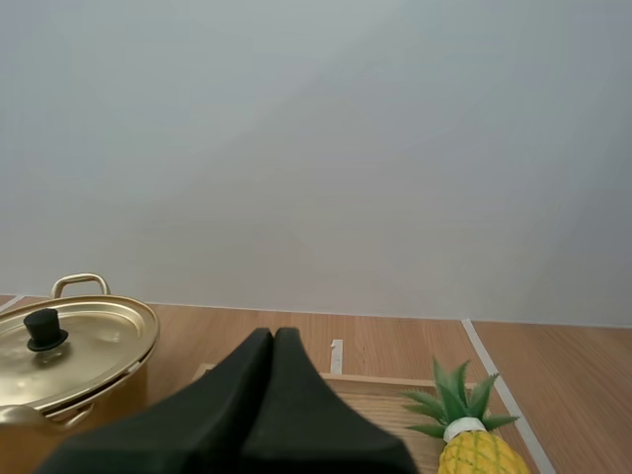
the spot at pixel column 417, row 50 vs the spot at pixel column 165, row 329 nearer camera:
The spot at pixel column 417, row 50
estimated depth of the toy pineapple located at column 476, row 449:
23 centimeters
the spot at pixel column 567, row 57 camera range:
39 centimeters
the spot at pixel column 516, row 399 distance from viewpoint:
36 centimeters
camera-to-spot at pixel column 342, row 95 distance:
41 centimeters
